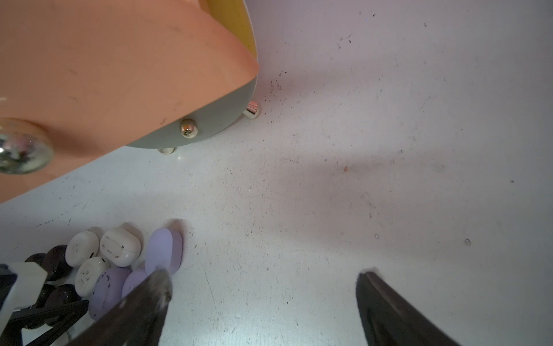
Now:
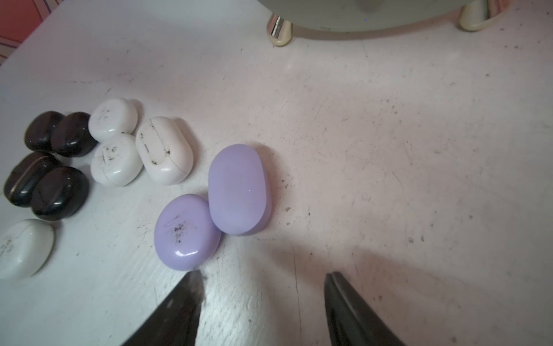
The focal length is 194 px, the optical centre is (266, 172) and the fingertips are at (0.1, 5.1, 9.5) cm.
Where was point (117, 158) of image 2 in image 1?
[91, 277]
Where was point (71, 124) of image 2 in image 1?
[53, 260]
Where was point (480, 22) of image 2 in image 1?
[253, 115]
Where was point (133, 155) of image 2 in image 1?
[100, 268]
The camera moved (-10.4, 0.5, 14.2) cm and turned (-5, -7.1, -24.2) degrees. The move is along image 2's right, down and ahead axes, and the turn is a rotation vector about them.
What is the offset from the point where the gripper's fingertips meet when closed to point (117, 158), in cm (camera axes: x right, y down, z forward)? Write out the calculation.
Match in image 1: (91, 277)
Lens distortion: small, but non-square pixels can throw off triangulation
Estimated depth ~ 17.1 cm
Right of the camera = (x - centre x) * depth / focal length = (117 - 266) * 17.1 / 194 = -13.1 cm
Down from the camera = (y - centre y) * depth / focal length = (158 - 172) * 17.1 / 194 = -1.2 cm
From the fingertips = (right, down, depth) - fingertips = (-13.1, -1.2, 17.1) - (0.1, 5.1, 9.5) = (-13.2, -6.3, 7.6) cm
Between the fingers? no
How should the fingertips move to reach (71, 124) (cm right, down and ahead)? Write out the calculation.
Match in image 1: (53, 260)
Lens distortion: small, but non-square pixels can throw off triangulation
Estimated depth ~ 20.7 cm
Right of the camera ~ -20.9 cm
Down from the camera ~ -4.8 cm
From the fingertips = (right, down, depth) - fingertips = (-20.9, -4.8, 20.7) - (0.1, 5.1, 9.5) = (-21.0, -9.9, 11.2) cm
Between the fingers? no
